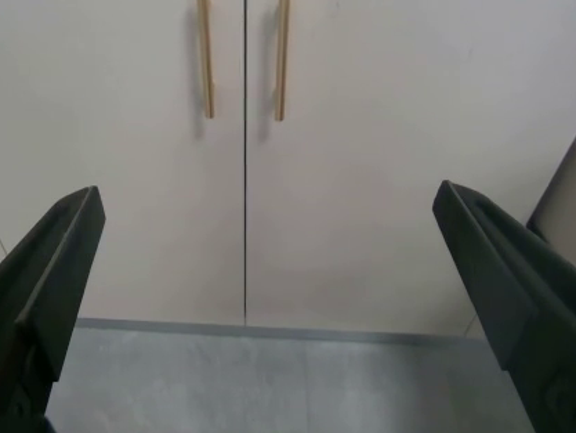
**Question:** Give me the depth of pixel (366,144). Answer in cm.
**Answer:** About 55.5cm.

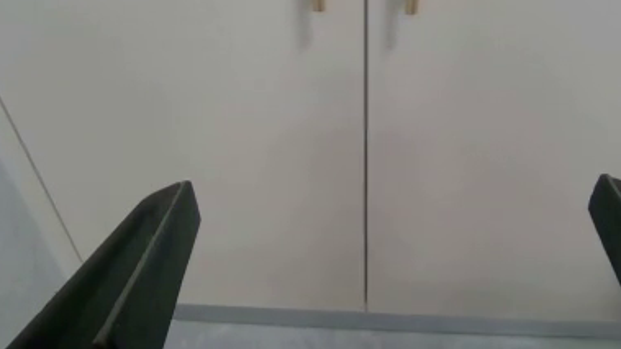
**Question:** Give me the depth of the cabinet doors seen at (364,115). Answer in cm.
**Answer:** About 54.6cm.

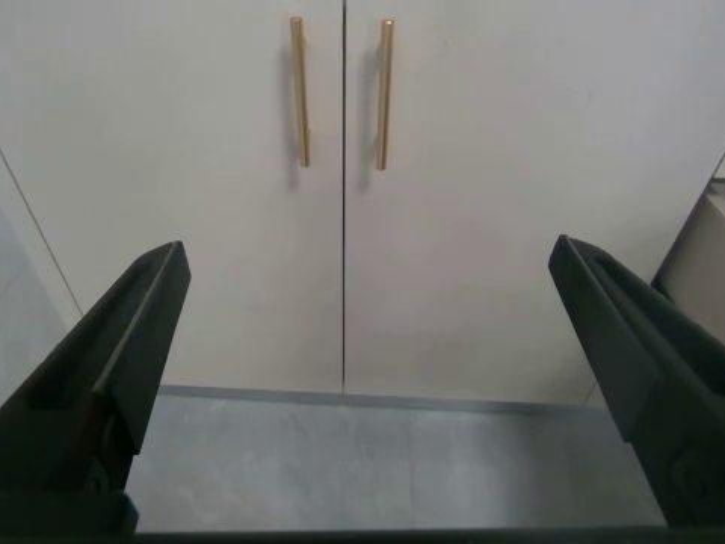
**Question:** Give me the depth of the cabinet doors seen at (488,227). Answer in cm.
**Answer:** About 57.9cm.

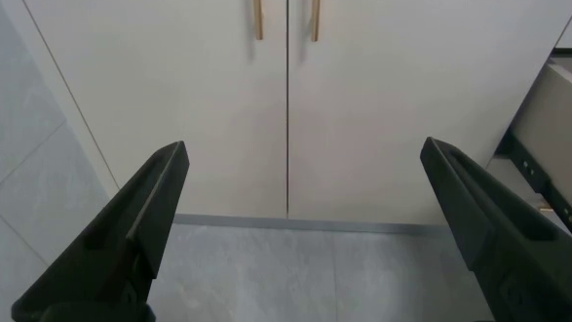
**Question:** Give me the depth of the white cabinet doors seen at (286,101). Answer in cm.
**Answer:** About 54.5cm.

